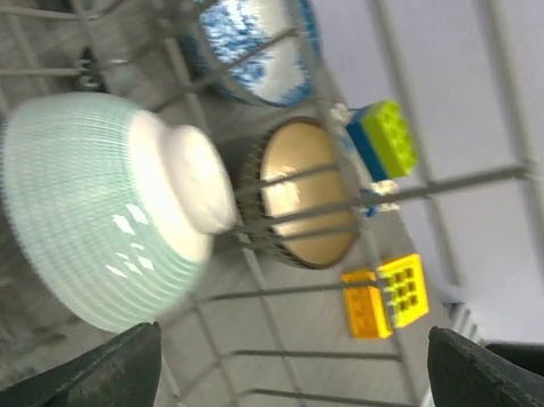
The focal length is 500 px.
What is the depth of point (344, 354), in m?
0.445
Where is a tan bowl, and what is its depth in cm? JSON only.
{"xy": [292, 150], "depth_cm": 36.3}
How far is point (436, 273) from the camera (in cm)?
62.5
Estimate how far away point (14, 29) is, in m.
0.266
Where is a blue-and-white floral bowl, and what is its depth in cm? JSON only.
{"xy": [245, 20], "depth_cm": 37.6}
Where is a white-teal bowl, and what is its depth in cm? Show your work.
Location: (113, 182)
Opposite edges: (83, 93), (157, 317)
Apparent span = √((157 - 83)² + (317 - 93)²) = 236 px
Physical span ≈ 9.4 cm
Depth = focal length × physical span / apparent span = 500 × 9.4 / 236 = 19.9 cm
